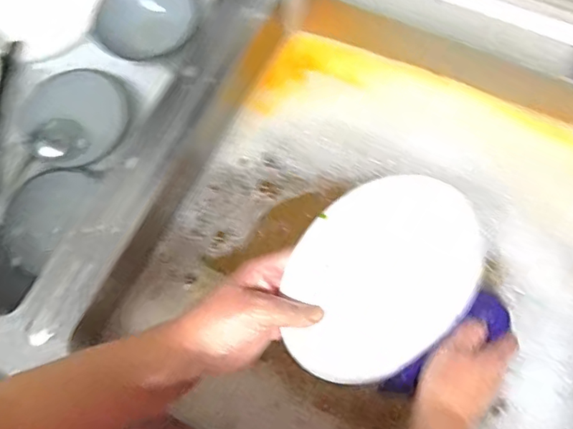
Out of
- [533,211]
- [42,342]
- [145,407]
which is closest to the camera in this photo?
[145,407]

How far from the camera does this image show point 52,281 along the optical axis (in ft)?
1.75

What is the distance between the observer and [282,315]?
1.309 ft

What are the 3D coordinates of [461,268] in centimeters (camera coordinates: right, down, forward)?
(16.1, 4.9, 47.6)

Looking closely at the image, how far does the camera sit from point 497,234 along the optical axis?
635 millimetres

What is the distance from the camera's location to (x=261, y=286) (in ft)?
1.33

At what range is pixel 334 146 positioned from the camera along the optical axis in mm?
674

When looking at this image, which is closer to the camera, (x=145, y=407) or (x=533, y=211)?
(x=145, y=407)

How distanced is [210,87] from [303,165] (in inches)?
5.93

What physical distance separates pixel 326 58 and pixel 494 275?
34.4cm

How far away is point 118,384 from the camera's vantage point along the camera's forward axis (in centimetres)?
38.0

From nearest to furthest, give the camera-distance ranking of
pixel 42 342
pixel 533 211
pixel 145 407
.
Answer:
pixel 145 407 < pixel 42 342 < pixel 533 211

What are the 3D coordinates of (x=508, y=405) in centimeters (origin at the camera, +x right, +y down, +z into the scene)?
(23.8, 20.4, 55.2)

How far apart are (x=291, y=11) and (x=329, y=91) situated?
4.30 inches

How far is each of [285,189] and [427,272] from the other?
0.25 meters

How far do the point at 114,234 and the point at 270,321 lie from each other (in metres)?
0.23

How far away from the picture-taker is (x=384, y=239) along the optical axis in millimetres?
438

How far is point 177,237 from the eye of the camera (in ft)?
2.08

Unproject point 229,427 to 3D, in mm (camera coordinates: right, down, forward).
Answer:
(-60, 222, 541)

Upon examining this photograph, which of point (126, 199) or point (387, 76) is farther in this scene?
point (387, 76)

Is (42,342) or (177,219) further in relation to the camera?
(177,219)

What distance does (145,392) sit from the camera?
1.274ft

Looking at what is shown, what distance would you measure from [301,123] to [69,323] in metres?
0.36
